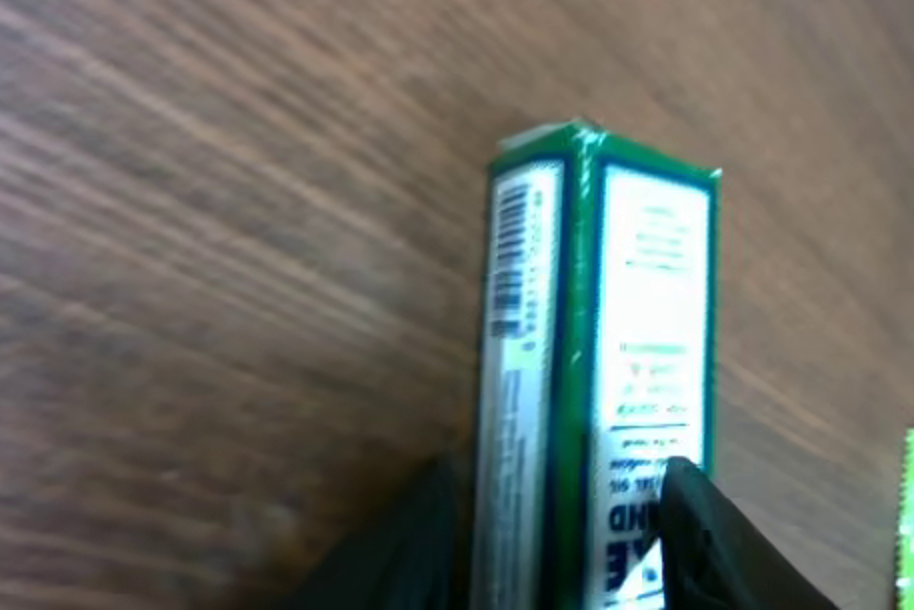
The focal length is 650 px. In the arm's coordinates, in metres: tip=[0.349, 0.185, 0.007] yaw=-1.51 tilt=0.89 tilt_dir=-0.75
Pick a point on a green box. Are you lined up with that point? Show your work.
Green box: at (623, 351)
Where the gripper would land if lowered straight down: (554, 486)
Gap right in the picture ≈ 0.004 m
Gap up in the picture ≈ 0.020 m
Picture right, in the arm's axes = (cos(yaw), sin(yaw)) = (cos(-1.51), sin(-1.51)) = (0.061, -0.998)
Picture up, in the arm's axes = (-sin(yaw), cos(yaw)) = (0.998, 0.061)
Move = gap right · picture right + gap up · picture up = 0.004 · (0.061, -0.998) + 0.020 · (0.998, 0.061) = (0.020, -0.003) m
Target = tip + move = (0.349, 0.185) + (0.020, -0.003) = (0.369, 0.182) m
Distance to move = √(0.020² + (-0.003)²) = 0.02022 m
Lined up (within 0.02 m)? 0.02022 ≥ 0.02, so no
